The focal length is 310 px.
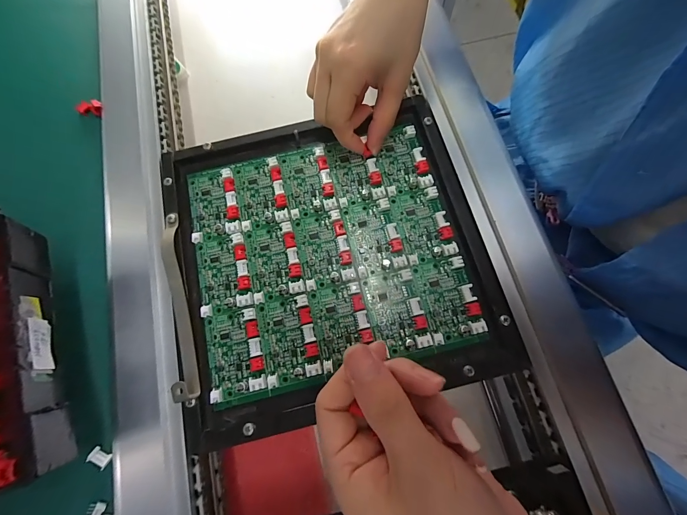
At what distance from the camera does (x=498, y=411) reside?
0.262m

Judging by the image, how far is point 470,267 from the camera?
22.6cm

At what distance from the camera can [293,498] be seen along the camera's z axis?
241mm

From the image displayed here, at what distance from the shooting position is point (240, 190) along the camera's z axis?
0.252m

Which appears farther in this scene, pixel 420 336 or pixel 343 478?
pixel 420 336

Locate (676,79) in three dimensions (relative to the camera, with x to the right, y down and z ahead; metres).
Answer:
(0.146, -0.079, 0.136)

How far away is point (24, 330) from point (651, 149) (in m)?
0.337

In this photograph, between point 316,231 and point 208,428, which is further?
point 316,231

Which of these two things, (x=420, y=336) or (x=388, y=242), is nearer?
(x=420, y=336)

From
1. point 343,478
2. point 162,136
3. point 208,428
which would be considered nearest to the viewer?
point 343,478

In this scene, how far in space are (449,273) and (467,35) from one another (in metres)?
1.326

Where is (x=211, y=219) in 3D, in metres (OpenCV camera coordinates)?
(-0.105, -0.030, 0.245)

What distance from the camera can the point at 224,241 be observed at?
9.44 inches

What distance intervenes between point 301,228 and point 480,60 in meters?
1.237

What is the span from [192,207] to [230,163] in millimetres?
48

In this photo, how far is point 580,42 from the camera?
0.179 metres

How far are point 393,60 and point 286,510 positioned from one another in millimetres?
332

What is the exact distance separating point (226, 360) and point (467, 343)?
0.548 ft

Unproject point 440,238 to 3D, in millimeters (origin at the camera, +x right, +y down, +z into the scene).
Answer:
(74, -14, 235)

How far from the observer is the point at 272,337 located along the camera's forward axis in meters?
0.218

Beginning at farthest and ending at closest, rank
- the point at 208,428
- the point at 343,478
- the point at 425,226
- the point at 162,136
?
the point at 162,136
the point at 425,226
the point at 208,428
the point at 343,478

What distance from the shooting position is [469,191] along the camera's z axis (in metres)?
0.251

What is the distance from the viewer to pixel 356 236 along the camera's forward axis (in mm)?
240
